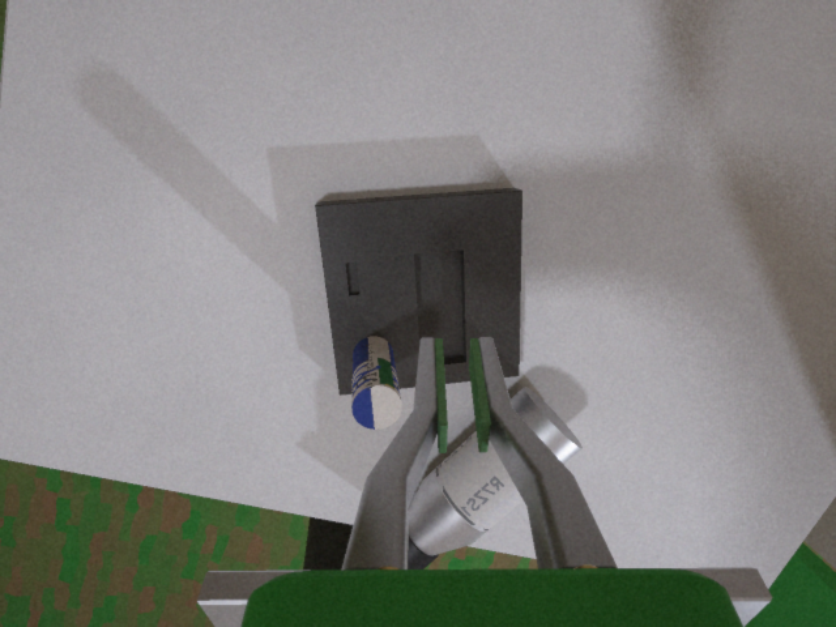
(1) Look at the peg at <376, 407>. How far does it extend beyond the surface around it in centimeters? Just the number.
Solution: 5.2
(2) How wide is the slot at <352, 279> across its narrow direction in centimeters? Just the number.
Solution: 0.5
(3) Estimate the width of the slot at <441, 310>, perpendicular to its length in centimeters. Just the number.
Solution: 2.4
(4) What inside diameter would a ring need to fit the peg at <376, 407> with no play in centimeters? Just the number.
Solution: 2.1
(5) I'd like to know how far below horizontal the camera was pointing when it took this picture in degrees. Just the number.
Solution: 69
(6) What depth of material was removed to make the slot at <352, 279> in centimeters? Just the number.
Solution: 0.3
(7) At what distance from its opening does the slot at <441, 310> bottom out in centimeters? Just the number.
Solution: 0.8
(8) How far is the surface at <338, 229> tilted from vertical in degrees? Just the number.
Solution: 90
